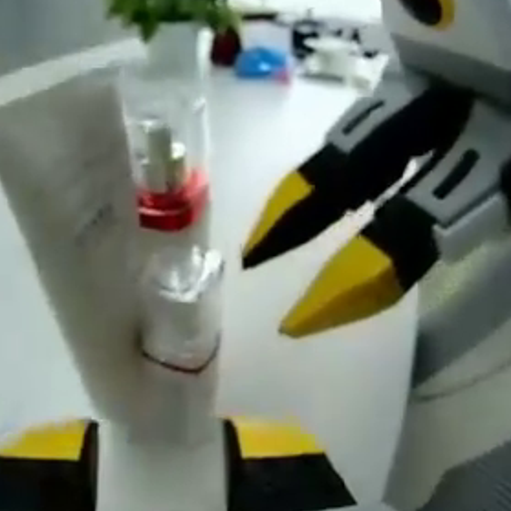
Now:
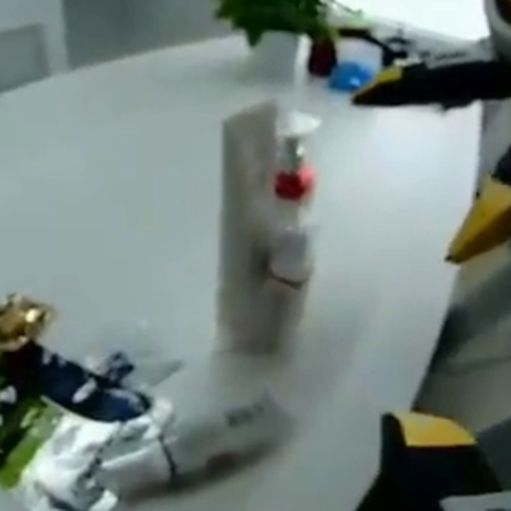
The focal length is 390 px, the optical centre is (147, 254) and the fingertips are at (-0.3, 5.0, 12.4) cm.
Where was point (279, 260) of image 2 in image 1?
[163, 333]
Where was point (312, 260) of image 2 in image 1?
[215, 323]
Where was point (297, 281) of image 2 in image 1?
[197, 366]
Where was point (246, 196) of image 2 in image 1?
[74, 238]
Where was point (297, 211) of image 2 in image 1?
[185, 252]
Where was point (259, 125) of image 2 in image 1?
[76, 112]
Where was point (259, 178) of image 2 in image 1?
[97, 208]
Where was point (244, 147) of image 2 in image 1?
[37, 153]
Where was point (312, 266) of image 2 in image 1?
[216, 332]
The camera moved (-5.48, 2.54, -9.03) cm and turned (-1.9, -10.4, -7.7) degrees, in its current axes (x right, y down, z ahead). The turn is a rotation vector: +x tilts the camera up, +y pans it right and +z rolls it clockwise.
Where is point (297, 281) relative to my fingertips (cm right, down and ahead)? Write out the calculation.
Same point in image 1: (197, 366)
Lens distortion: small
Without the rotation = (197, 366) rotated by (1.9, 10.4, 7.7) degrees = (255, 367)
Disparity in y = 367 - 281 = 86 px
Pixels from centre = 367 - 254 = 113 px
Depth = (focal length * move down - pixels from centre * move ahead) / disparity = (390 * 2.54 - 113 * (-9.03)) / 86 = (990.6 - (-1020.39)) / 86 = 2010.99 / 86 = 23.4 cm
Right of the camera ~ 9.5 cm
Down from the camera ~ 1.7 cm
Offset = (right, down, depth) - fingertips = (9.5, 1.7, 23.4) - (-0.3, 5.0, 12.4) = (9.8, -3.3, 11.0) cm
Between the fingers? no
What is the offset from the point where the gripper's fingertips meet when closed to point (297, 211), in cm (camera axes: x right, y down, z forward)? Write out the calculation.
Same point in image 1: (185, 252)
Lens distortion: too large to triangulate
Depth ~ 23.4 cm
Right of the camera ~ 9.5 cm
Down from the camera ~ -2.7 cm
Offset = (right, down, depth) - fingertips = (9.5, -2.7, 23.4) - (-0.3, 5.0, 12.4) = (9.8, -7.7, 11.0) cm
Between the fingers? no
